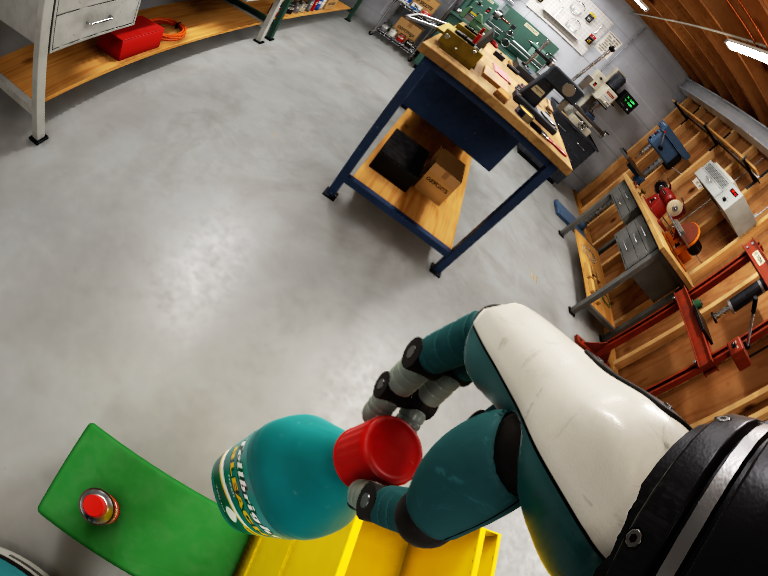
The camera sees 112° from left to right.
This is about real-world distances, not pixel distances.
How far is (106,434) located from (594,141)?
5.444 metres

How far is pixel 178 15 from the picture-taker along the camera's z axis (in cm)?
185.0

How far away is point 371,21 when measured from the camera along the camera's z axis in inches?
163.17

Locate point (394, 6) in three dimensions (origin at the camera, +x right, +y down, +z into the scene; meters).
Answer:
(0.128, -3.421, 3.949)

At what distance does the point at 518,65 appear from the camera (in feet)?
7.309

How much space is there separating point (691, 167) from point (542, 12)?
2392mm

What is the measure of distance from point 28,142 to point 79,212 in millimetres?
493

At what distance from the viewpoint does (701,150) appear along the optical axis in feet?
9.740

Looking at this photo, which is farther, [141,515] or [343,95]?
[343,95]

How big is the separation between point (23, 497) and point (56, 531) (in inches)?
5.01

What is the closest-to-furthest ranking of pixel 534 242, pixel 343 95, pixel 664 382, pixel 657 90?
pixel 664 382 < pixel 343 95 < pixel 534 242 < pixel 657 90

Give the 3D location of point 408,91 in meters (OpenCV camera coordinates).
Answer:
(0.100, -0.803, 1.474)

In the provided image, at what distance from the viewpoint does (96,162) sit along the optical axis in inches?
49.49

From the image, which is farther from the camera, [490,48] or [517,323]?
[490,48]

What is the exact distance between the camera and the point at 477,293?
2.203 metres

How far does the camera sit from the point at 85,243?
1.092 metres

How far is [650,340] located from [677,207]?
1.125m

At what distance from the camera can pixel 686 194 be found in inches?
116.24

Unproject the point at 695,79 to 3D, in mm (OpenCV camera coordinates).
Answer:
(3703, -2479, 3185)

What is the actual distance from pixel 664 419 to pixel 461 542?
58.9cm

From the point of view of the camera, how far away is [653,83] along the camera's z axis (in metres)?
3.590

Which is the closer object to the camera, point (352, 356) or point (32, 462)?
point (32, 462)

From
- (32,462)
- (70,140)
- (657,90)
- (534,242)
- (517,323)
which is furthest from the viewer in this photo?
(657,90)
